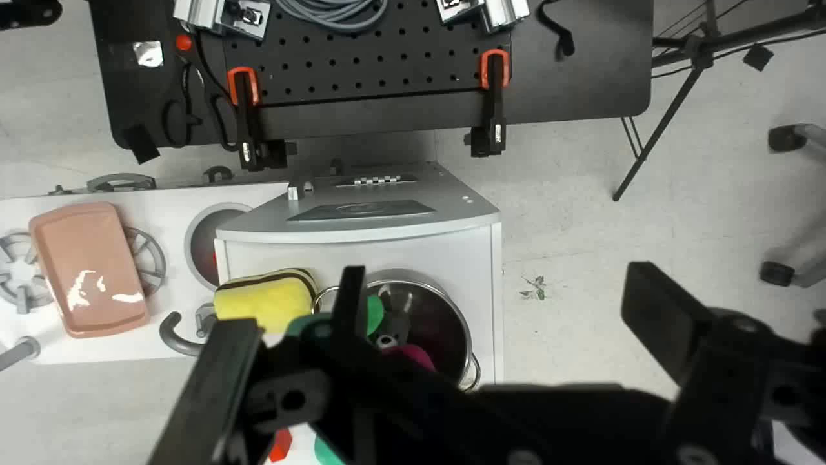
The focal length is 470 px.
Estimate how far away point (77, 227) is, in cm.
77.5
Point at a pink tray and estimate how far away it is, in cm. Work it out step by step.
Location: (84, 254)
Endpoints: (68, 206), (110, 334)
Size in the image = sqrt((110 - 68)**2 + (334 - 206)**2) = 135 px
Physical size ~ 22.3 cm
Distance = focal length * physical size / size in the image = 470 * 22.3 / 135 = 77.6 cm
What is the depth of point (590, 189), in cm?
121.3
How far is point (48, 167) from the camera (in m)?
1.230
